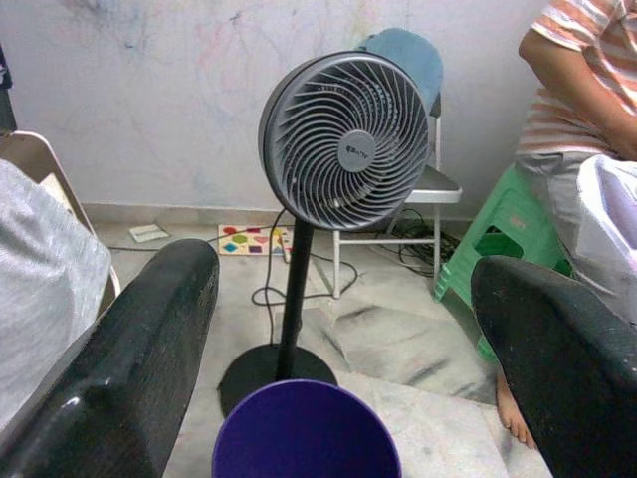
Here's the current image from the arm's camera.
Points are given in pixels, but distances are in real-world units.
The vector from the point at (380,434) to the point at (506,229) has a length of 77 centimetres.
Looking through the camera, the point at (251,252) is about 143 centimetres away.
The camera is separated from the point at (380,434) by 63 centimetres.
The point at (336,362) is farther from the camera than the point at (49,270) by 84 centimetres.
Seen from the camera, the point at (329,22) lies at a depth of 130 centimetres.
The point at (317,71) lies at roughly 52 centimetres from the camera.
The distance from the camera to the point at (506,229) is 117 centimetres.
